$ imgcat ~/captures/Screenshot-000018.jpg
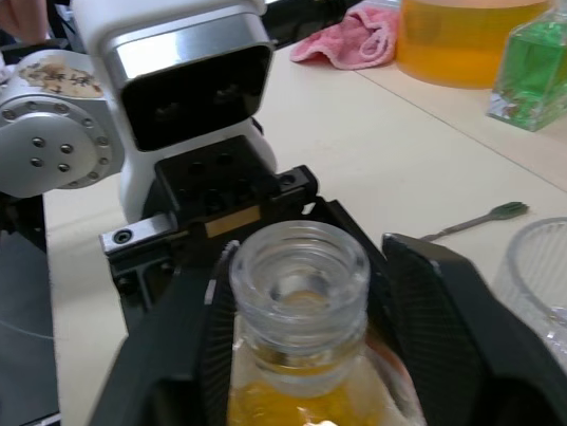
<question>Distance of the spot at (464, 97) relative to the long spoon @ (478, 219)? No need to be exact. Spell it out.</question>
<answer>Twenty-two centimetres</answer>
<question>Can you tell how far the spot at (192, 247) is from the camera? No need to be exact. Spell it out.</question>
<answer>Thirteen centimetres</answer>
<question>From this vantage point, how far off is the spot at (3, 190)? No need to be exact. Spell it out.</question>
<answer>Twenty centimetres</answer>
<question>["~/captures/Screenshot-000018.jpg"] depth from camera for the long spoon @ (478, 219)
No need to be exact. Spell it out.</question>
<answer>Thirty-two centimetres</answer>
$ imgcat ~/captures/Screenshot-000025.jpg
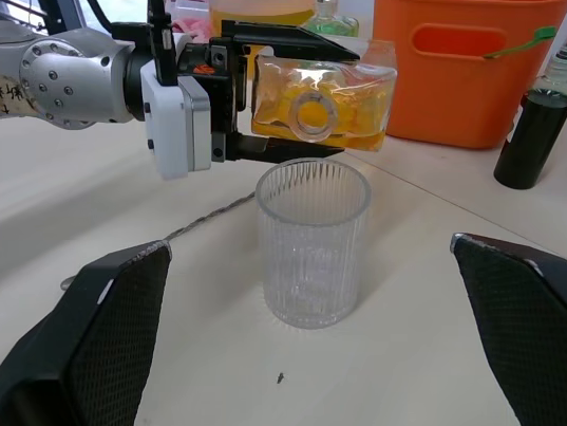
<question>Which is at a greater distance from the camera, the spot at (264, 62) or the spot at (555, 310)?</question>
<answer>The spot at (264, 62)</answer>
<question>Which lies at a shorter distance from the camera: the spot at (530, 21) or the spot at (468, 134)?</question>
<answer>The spot at (530, 21)</answer>
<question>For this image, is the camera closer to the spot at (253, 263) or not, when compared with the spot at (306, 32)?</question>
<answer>No</answer>
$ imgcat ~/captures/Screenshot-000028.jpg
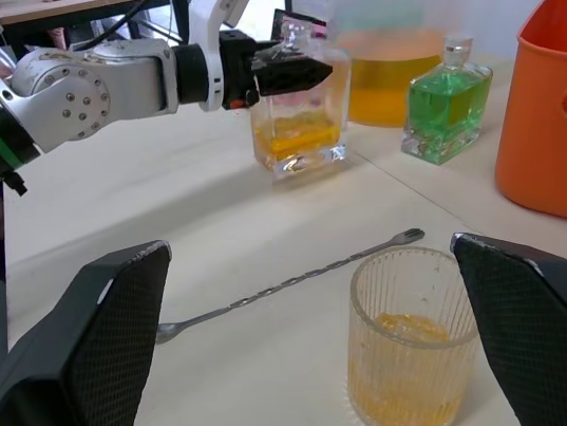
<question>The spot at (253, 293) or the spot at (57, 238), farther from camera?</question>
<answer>The spot at (57, 238)</answer>
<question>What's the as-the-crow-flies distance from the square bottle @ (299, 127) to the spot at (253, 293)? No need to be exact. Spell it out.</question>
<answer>Eighteen centimetres</answer>
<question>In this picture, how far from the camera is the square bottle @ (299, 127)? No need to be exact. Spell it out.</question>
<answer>Forty-three centimetres</answer>
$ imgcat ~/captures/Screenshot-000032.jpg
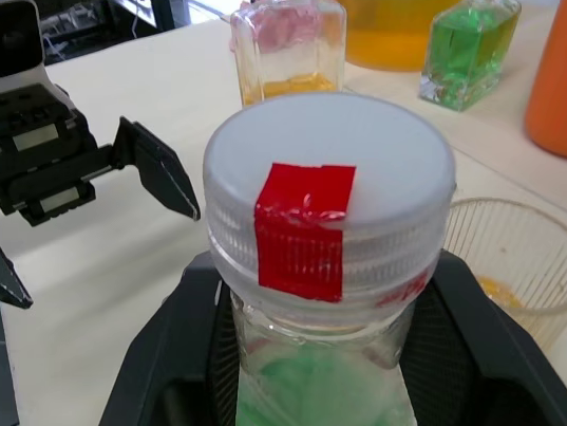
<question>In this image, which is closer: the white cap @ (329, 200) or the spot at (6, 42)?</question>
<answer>The white cap @ (329, 200)</answer>
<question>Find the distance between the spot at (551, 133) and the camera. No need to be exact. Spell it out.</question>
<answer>Thirty-six centimetres</answer>
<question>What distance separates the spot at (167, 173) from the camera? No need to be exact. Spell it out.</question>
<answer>Twenty-one centimetres</answer>
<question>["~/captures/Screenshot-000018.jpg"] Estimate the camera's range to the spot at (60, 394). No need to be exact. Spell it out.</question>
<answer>Twenty-two centimetres</answer>
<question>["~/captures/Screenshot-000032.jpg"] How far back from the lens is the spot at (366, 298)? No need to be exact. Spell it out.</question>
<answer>Six centimetres</answer>
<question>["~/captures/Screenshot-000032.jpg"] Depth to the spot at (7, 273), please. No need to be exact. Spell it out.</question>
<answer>Fifteen centimetres</answer>
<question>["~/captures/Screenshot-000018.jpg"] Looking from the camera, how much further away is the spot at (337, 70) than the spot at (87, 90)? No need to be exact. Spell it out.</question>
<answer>Thirty-seven centimetres</answer>
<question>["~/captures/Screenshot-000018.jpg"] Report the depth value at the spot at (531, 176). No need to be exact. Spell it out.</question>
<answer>Thirty-six centimetres</answer>
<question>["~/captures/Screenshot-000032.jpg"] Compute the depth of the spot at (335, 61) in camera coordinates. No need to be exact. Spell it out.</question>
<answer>Thirty-eight centimetres</answer>
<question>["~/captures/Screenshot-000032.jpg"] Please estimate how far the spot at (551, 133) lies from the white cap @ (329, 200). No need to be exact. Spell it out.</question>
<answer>Thirty-nine centimetres</answer>
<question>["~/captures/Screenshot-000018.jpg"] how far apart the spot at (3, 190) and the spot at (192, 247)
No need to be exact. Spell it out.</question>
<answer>Thirteen centimetres</answer>
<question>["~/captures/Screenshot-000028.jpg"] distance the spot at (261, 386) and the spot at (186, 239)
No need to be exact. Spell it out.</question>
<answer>Seventeen centimetres</answer>
